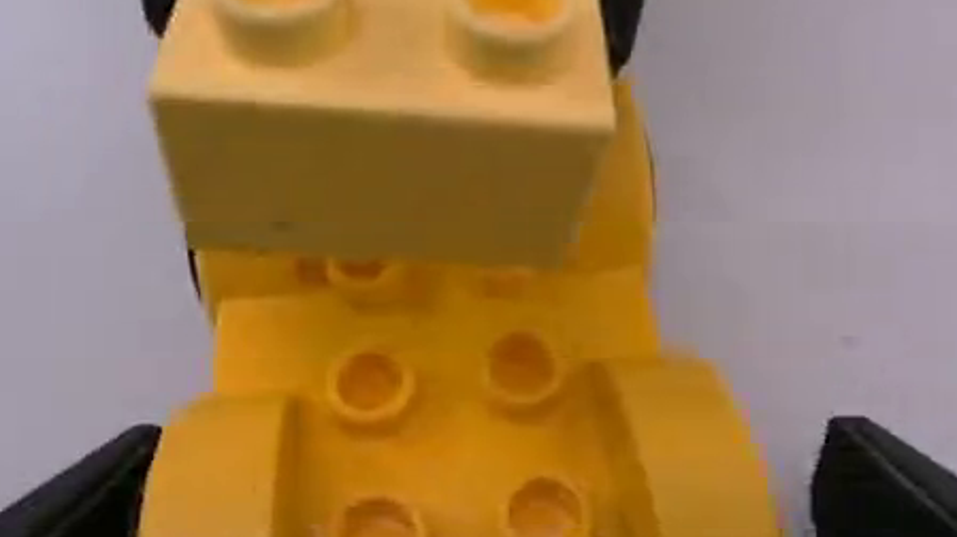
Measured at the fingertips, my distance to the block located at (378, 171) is 0.048 m.
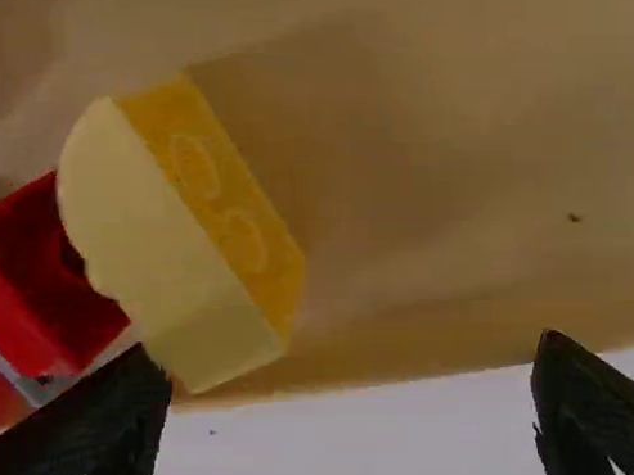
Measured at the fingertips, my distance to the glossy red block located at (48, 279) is 0.056 m.
